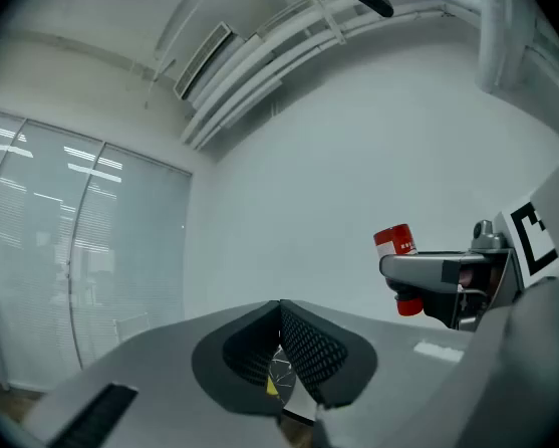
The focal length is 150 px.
Question: In this picture, how far from the camera is the bottle at (396, 241)? In cm, please. Just the number.
Answer: 14.2

Question: In this picture, how far from the camera is the point at (185, 192)? In cm, please. Just the number.
Answer: 156.6

Question: In this picture, how far from the camera is the point at (283, 153)? In cm, please. Just the number.
Answer: 114.0

Question: In this picture, how far from the camera is the point at (247, 289)? In cm, please. Just the number.
Answer: 110.5

Question: In this picture, how far from the camera is the point at (255, 96)? In cm, please. Just the number.
Answer: 116.8

Question: In this picture, how far from the camera is the point at (401, 124)? In cm, please. Just the number.
Answer: 61.3

